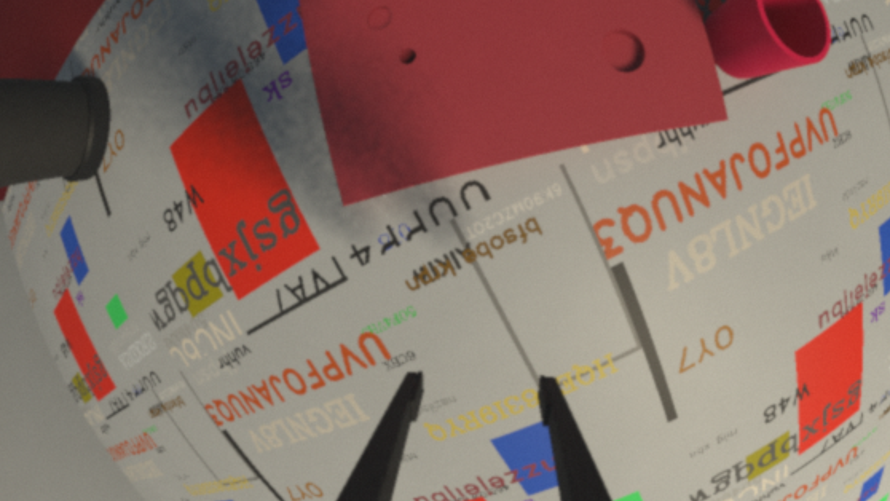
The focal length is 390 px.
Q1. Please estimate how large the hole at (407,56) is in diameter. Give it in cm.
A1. Roughly 0.8cm

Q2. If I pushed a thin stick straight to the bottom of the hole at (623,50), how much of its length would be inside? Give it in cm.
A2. Roughly 0.6cm

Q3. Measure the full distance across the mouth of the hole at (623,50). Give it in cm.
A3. Roughly 2.2cm

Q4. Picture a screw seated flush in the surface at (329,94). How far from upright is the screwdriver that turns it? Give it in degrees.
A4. Roughly 0 deg

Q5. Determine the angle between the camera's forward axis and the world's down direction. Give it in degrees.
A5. Roughly 15 deg

